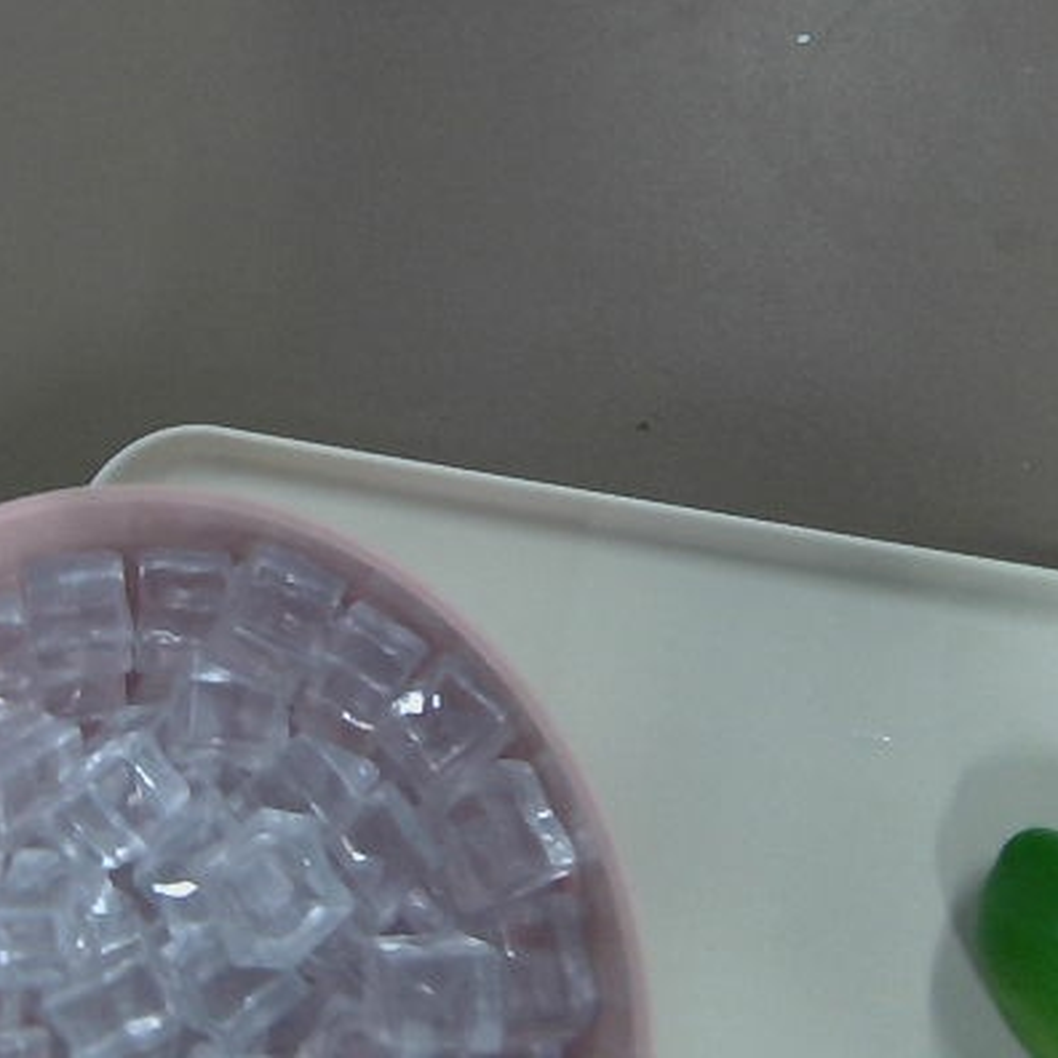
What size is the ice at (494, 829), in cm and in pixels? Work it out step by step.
True size ≈ 2.7 cm
Opposite edges: (471, 769), (520, 897)
Size in the image = √((520 - 471)² + (897 - 769)²) = 137 px
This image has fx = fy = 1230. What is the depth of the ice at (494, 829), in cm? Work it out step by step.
Depth = focal length × true size / size in the image = 1230 × 2.7 / 137 = 24.2 cm
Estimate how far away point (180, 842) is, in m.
0.265
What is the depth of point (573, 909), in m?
0.249
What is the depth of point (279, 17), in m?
0.380
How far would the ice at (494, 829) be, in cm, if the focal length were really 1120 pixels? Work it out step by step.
Depth = focal length × true size / size in the image = 1120 × 2.7 / 137 = 22.1 cm
